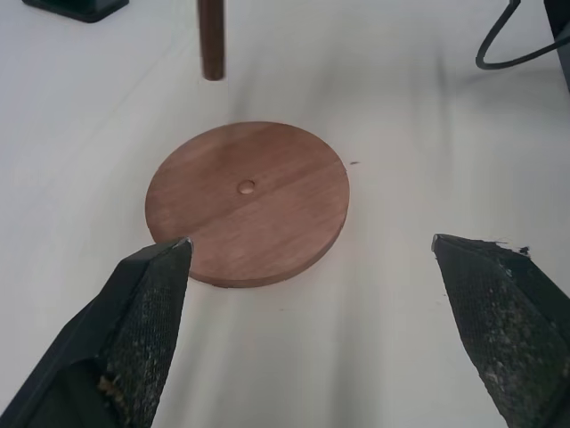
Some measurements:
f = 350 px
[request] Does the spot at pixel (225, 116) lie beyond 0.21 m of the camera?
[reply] Yes
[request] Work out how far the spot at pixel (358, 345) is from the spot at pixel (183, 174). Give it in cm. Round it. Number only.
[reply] 16
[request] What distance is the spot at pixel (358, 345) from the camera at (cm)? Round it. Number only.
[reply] 18
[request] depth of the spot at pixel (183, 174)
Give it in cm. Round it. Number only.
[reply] 25
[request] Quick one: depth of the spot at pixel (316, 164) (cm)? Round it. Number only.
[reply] 25
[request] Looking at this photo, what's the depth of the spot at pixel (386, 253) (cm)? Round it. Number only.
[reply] 21
